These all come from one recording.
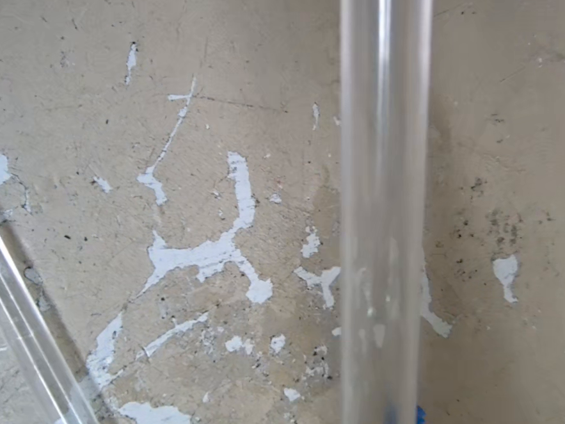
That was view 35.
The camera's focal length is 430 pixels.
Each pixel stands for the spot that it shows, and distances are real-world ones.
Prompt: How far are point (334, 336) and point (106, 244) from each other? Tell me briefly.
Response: About 5 inches.

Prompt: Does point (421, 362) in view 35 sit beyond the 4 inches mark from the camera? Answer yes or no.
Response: Yes

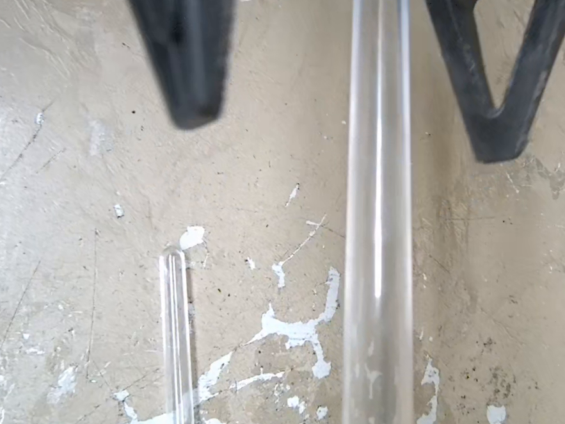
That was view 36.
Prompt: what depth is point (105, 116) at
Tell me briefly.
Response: About 11 inches from the camera.

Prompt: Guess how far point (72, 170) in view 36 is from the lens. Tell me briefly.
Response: It's 11 inches away.

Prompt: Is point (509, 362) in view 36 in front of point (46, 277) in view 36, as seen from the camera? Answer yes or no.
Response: No

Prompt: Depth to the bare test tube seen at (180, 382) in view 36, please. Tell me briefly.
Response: About 10 inches from the camera.

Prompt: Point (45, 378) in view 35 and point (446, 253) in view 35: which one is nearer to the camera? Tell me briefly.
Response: Point (45, 378) in view 35 is in front.

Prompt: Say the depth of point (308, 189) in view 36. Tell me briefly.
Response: About 12 inches.

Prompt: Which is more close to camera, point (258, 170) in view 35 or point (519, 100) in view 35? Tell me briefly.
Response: It looks like point (258, 170) in view 35 is nearer.

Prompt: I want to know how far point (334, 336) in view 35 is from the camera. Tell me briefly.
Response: Maybe 9 inches.

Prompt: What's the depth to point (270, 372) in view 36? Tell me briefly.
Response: I'd estimate 11 inches.

